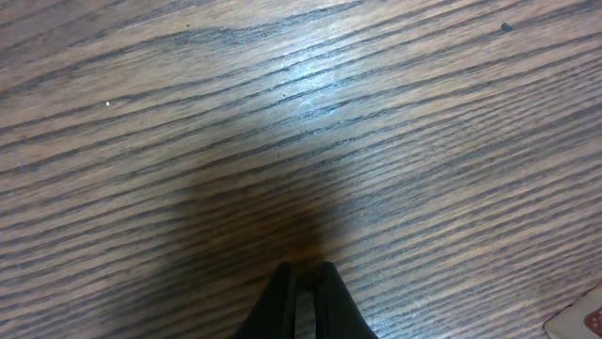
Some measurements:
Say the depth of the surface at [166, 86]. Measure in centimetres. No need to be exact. 9 centimetres
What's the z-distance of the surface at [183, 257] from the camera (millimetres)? 94 millimetres
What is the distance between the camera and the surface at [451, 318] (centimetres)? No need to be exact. 10 centimetres
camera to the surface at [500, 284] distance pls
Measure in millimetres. 102 millimetres
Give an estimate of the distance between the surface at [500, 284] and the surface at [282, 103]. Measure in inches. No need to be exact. 4 inches
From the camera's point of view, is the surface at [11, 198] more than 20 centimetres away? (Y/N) N
